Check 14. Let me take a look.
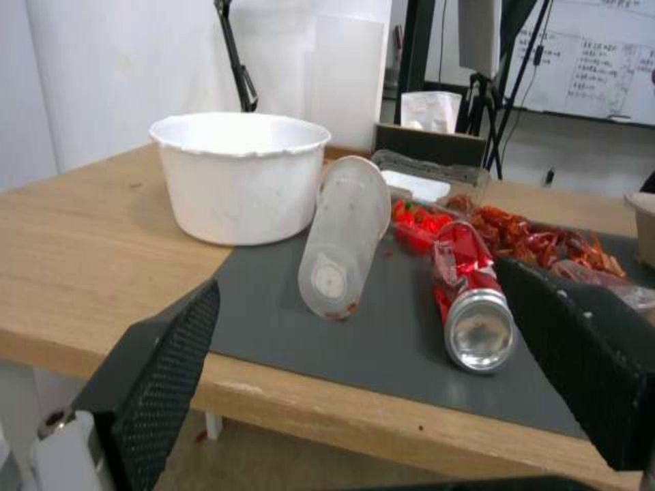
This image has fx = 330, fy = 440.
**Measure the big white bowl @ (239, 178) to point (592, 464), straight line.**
About 33.6 cm.

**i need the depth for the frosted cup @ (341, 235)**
Maybe 29.5 cm.

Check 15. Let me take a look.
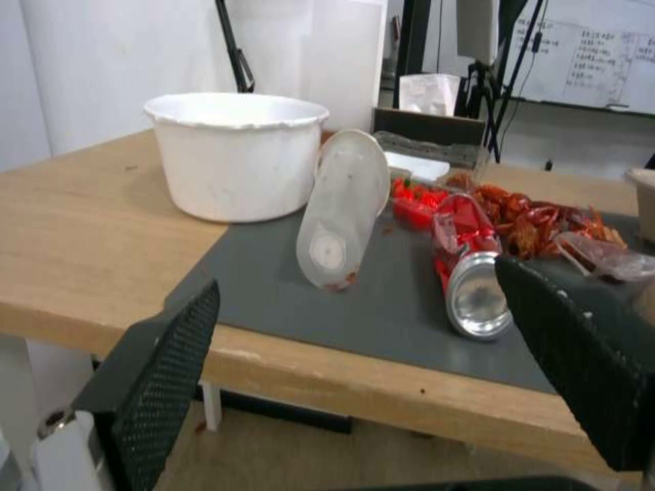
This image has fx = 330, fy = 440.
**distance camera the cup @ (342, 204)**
It's about 29.0 cm away.

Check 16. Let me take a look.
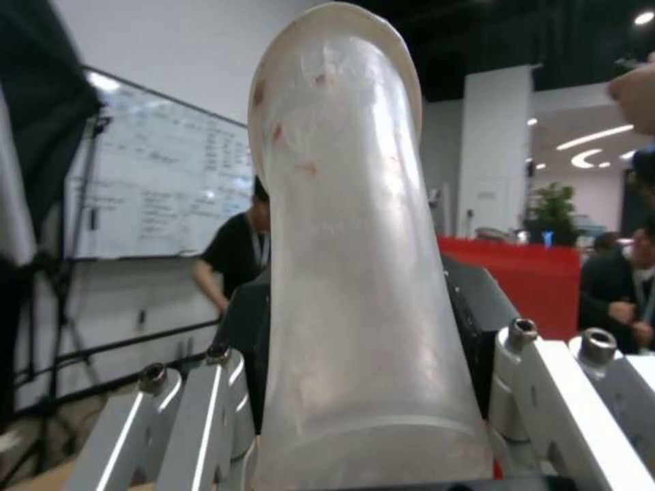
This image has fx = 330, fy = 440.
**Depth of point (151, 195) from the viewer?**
The camera is 235.3 cm from point (151, 195).

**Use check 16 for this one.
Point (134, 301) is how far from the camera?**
Around 254.7 cm.

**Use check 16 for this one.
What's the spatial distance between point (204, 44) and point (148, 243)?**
~131.7 cm

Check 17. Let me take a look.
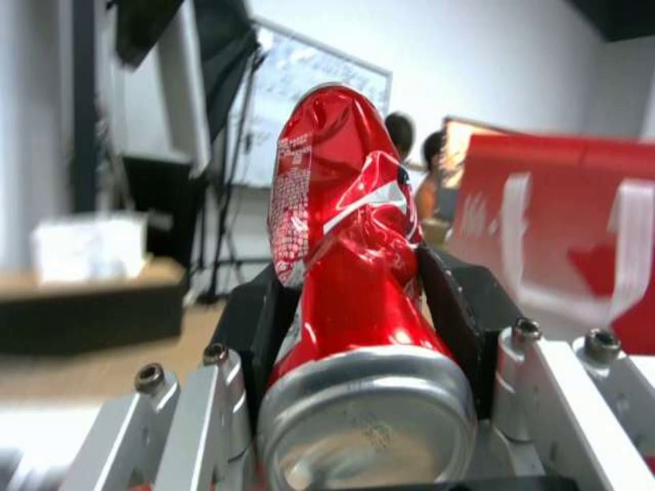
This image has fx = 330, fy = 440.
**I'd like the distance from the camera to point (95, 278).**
Looks like 44.4 cm.

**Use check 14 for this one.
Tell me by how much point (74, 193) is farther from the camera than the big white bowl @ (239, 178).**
Approximately 12.3 cm.

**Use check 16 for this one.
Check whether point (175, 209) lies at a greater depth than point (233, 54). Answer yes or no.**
No.

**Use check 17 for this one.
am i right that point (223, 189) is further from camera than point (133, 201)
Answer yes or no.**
No.

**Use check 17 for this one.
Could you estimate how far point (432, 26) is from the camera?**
Maybe 322.5 cm.

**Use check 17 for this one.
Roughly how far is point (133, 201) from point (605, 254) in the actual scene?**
It's about 256.1 cm.

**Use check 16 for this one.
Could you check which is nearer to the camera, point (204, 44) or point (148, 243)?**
That's point (148, 243).

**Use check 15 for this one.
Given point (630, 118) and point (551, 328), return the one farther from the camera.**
Point (630, 118) sits farther back.

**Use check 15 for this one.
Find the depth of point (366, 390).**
Approximately 21.6 cm.

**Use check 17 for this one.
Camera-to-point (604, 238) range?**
It's 32.4 cm away.

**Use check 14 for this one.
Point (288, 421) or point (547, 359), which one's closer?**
Point (547, 359) is closer.

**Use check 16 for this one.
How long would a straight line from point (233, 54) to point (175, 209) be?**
approx 120.8 cm

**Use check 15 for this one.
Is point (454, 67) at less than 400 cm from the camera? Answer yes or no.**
Yes.

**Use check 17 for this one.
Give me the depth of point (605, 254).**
It's roughly 32.4 cm from the lens.

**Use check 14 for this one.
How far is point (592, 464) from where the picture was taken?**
It's about 20.5 cm away.

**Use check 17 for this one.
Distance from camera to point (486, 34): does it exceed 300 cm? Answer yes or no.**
Yes.

